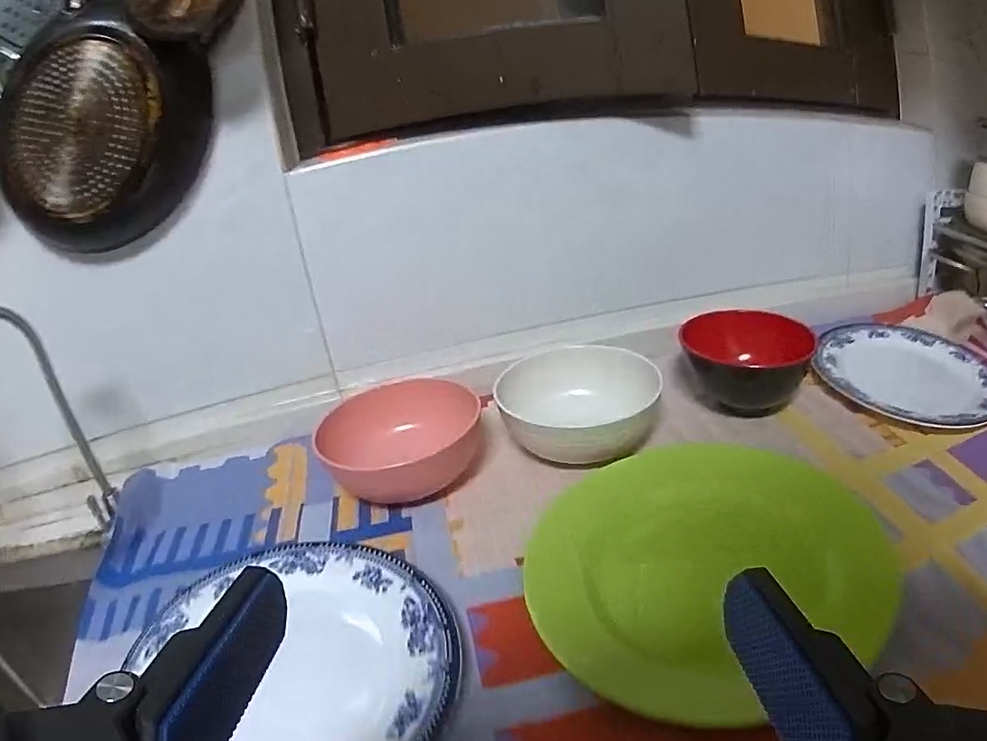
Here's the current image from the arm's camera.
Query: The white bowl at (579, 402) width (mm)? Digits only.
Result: 129
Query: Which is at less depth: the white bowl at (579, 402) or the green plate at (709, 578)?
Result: green plate
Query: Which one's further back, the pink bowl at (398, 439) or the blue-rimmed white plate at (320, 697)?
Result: pink bowl
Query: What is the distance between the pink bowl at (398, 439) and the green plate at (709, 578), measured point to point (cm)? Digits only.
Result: 27.2
